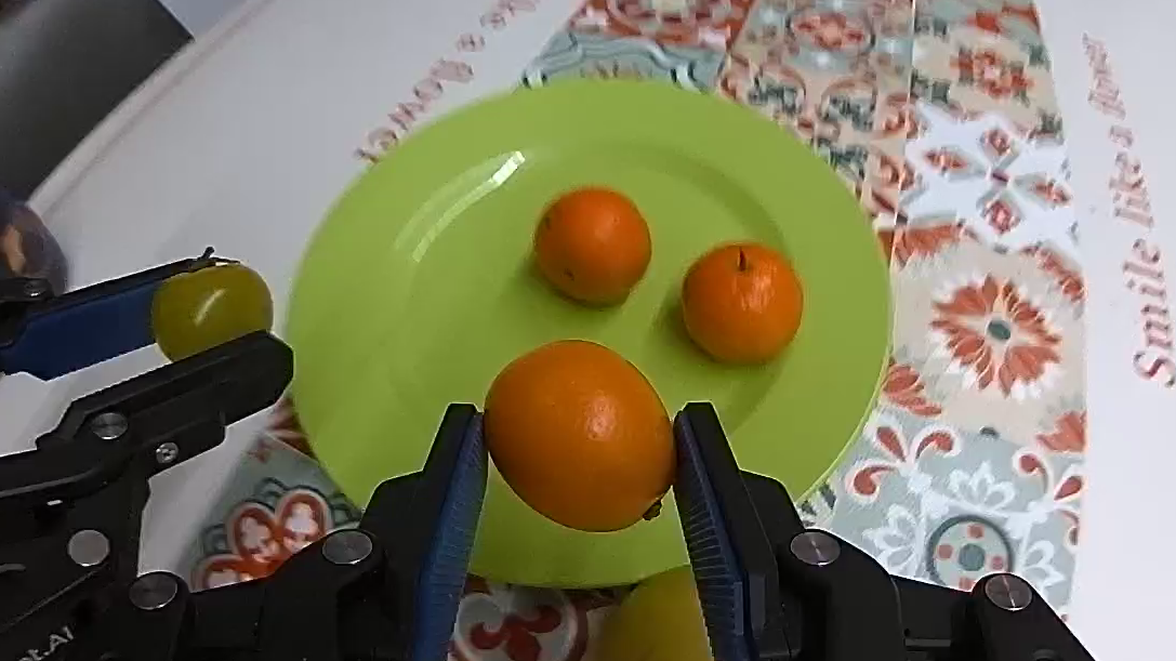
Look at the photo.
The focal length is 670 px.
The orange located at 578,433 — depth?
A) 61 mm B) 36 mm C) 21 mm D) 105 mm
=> D) 105 mm
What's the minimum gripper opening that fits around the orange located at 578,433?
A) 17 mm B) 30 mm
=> B) 30 mm
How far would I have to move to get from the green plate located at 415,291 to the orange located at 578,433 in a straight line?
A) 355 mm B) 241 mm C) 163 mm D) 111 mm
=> C) 163 mm
